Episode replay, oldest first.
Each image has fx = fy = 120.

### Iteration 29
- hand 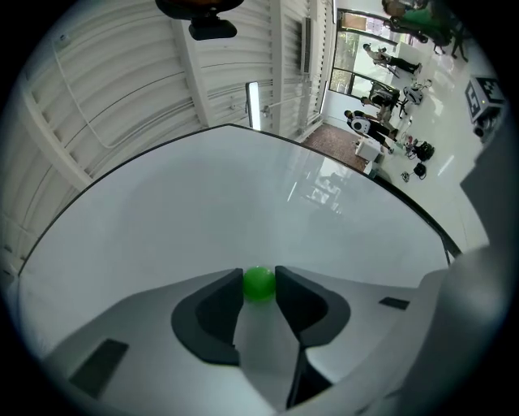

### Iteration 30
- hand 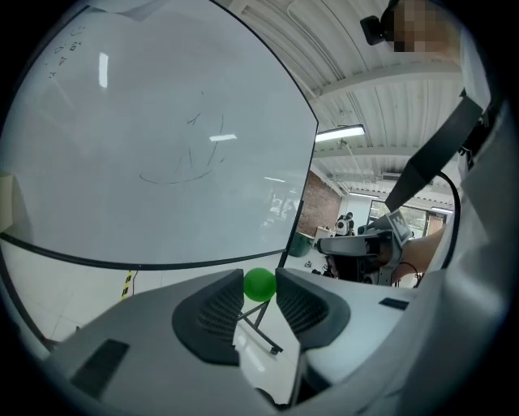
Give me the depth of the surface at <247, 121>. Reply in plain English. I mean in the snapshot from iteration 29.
I'd estimate 2169 millimetres.
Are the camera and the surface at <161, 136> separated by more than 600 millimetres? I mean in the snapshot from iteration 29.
Yes
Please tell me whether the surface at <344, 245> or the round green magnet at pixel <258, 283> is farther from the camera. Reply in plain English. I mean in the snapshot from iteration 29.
That would be the surface at <344, 245>.
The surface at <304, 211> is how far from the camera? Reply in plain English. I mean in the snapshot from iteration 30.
Approximately 4093 millimetres.
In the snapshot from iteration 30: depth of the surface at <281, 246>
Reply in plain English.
Close to 692 millimetres.
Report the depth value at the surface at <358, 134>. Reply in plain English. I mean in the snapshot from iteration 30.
1543 millimetres.
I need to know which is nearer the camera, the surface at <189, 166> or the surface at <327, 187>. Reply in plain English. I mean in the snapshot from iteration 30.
The surface at <189, 166> is in front.
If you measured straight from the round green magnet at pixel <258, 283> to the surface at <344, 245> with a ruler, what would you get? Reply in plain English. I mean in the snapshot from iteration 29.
About 128 millimetres, straight-line.
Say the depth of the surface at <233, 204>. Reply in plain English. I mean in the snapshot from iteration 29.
Estimated at 179 millimetres.
